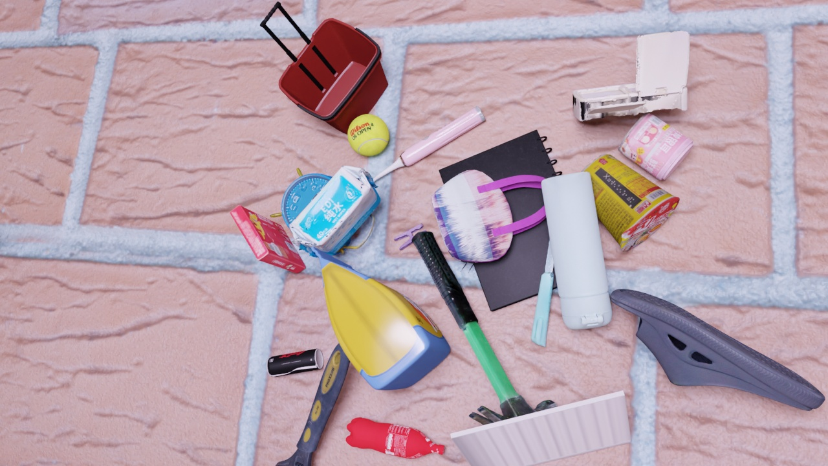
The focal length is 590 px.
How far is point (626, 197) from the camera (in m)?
0.766
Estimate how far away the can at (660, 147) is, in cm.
82.6
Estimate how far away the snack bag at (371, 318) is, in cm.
82.4
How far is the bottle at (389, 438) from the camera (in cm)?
83.8
